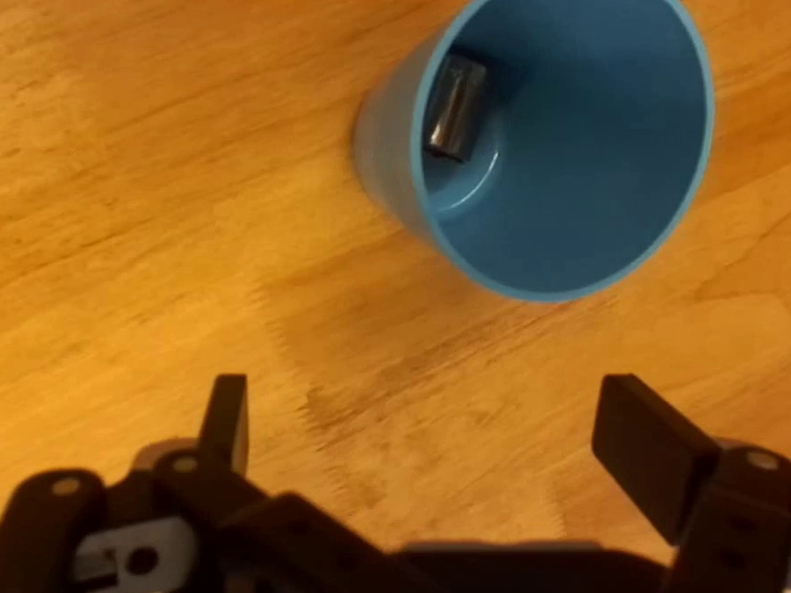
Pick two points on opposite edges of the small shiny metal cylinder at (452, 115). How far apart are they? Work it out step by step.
Physical size ≈ 3.0 cm
Edges: (444, 156), (464, 56)
Size in the image = √((464 - 444)² + (156 - 56)²) = 102 px
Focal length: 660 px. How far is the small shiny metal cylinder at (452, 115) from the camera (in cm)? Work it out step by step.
Distance from the camera = focal length × physical size / size in the image = 660 × 3.0 / 102 = 19.4 cm
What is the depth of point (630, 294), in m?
0.258
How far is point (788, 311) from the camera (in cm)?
27.6
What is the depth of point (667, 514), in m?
0.131
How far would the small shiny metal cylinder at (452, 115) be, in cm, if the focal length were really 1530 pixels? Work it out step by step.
Distance from the camera = focal length × physical size / size in the image = 1530 × 3.0 / 102 = 45.0 cm
